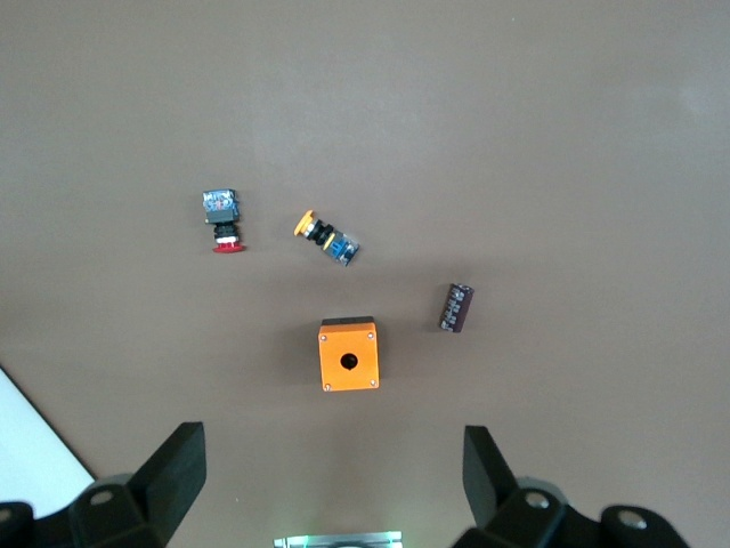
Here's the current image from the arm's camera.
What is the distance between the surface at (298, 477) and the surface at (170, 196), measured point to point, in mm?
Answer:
Around 439 mm, point to point.
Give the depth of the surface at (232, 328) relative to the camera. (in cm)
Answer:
The camera is 60.6 cm from the surface at (232, 328).
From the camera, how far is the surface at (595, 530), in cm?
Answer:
I'd estimate 10.0 cm.
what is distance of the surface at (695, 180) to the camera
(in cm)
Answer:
The camera is 58.2 cm from the surface at (695, 180).
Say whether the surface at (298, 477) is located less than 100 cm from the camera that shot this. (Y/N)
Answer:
Y
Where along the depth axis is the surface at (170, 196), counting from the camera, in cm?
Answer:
It's roughly 56.9 cm from the lens.
